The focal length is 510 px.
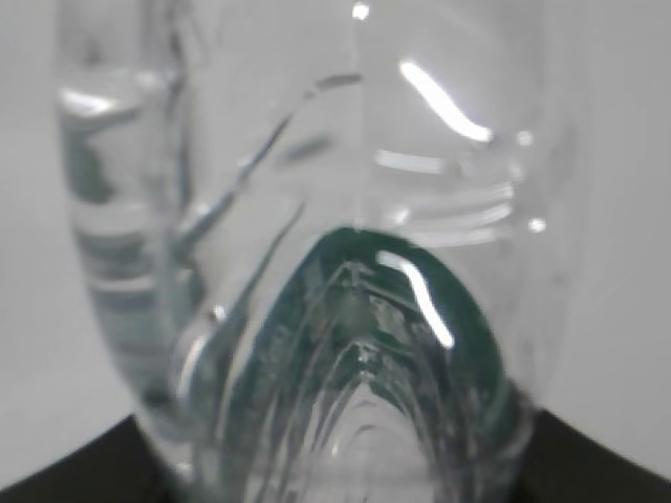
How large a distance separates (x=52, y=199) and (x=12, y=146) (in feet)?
0.12

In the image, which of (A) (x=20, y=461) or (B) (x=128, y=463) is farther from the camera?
(A) (x=20, y=461)

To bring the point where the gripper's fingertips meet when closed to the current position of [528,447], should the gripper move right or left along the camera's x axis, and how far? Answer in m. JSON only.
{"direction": "right", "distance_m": 0.028}

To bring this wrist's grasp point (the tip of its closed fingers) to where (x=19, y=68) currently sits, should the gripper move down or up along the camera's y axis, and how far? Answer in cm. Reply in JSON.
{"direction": "up", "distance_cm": 10.9}

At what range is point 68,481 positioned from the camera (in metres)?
0.06

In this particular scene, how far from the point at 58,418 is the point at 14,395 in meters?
0.04

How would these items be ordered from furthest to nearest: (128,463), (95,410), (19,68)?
(95,410)
(19,68)
(128,463)

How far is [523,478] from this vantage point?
63 mm

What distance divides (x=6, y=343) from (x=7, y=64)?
5.63 inches

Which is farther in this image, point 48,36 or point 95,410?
point 95,410

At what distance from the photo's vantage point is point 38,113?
0.912 feet

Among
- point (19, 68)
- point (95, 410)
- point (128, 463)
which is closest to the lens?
point (128, 463)

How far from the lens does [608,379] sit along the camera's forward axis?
0.27 metres

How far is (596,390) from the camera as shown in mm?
276

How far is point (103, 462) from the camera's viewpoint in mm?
67

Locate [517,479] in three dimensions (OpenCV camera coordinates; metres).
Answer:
(0.022, 0.030, 0.064)

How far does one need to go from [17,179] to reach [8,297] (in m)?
0.06

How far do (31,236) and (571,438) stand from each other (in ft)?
0.95

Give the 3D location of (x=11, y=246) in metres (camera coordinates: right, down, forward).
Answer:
(-0.169, 0.007, 0.269)

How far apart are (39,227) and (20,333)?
0.06m

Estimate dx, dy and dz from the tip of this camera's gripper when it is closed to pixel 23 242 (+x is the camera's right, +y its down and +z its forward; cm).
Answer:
(-16.6, -2.0, 15.5)

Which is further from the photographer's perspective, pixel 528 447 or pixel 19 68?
pixel 19 68

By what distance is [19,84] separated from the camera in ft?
0.87

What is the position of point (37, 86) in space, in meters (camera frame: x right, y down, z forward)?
(-0.159, -0.077, 0.275)

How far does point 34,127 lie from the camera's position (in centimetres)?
27.6

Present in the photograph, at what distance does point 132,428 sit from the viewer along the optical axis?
3.03 inches

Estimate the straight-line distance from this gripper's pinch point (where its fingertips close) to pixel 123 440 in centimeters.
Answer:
5.6
